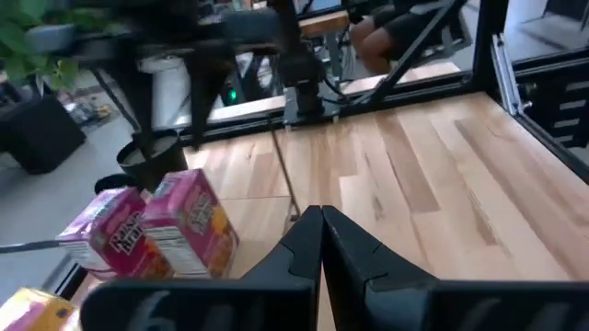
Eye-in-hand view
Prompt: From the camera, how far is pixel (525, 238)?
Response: 34.6 cm from the camera.

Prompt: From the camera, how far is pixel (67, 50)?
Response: Around 21.7 cm.

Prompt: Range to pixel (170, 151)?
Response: Approximately 53.5 cm.

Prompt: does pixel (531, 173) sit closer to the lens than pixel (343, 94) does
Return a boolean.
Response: True

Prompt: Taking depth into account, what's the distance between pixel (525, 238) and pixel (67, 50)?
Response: Somewhere around 48.6 cm.

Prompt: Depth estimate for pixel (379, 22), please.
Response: 199.2 cm from the camera.

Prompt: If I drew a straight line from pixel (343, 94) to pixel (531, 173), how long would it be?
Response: About 42.8 cm.

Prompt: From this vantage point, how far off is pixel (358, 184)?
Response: 48.7 cm, roughly.

